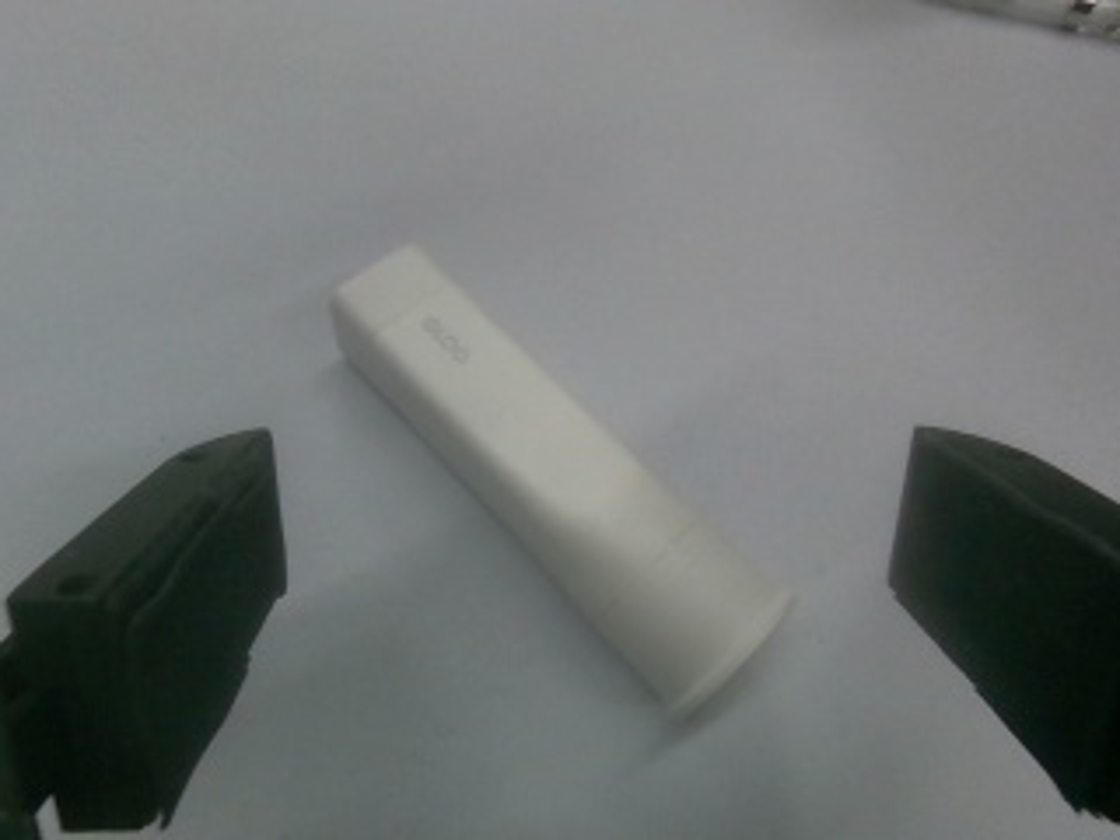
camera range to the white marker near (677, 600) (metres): 0.113
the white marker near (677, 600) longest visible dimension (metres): 0.089
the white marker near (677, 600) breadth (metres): 0.023
